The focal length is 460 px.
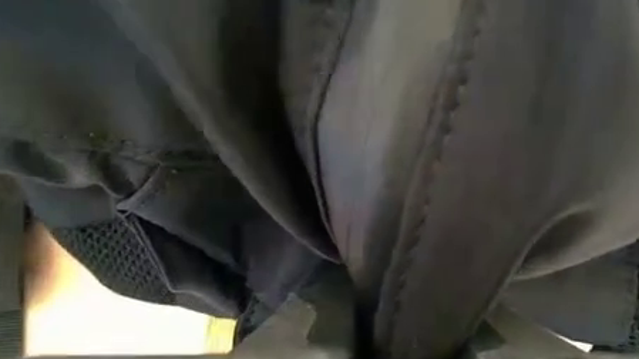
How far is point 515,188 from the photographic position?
0.214 ft

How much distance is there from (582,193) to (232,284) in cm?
9.0

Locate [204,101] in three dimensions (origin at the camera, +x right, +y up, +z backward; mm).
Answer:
(-20, 14, -83)

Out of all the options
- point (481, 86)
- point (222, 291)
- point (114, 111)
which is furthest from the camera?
point (222, 291)

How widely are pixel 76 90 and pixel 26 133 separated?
15 mm

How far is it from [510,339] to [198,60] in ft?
0.215

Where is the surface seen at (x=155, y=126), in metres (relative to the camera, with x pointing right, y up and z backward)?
(-0.033, 0.011, -0.093)

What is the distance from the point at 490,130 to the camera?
6.2cm

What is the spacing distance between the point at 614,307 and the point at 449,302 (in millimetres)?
89

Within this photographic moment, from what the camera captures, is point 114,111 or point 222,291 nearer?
point 114,111

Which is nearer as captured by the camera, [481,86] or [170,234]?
[481,86]

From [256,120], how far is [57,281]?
134 mm

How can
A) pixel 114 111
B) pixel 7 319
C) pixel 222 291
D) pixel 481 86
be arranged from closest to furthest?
pixel 481 86 → pixel 114 111 → pixel 222 291 → pixel 7 319

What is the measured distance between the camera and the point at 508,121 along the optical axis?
6.2 centimetres

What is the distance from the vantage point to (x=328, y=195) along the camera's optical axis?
76 millimetres

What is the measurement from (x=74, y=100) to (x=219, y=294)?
2.38 inches

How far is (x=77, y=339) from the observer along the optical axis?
175 millimetres

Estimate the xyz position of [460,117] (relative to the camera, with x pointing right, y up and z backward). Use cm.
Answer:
(1.9, 0.8, -6.1)

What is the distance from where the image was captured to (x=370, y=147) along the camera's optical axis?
66 mm

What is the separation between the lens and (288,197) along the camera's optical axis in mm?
85

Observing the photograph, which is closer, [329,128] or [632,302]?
[329,128]

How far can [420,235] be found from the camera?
65 mm

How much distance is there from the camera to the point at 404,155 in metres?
0.063
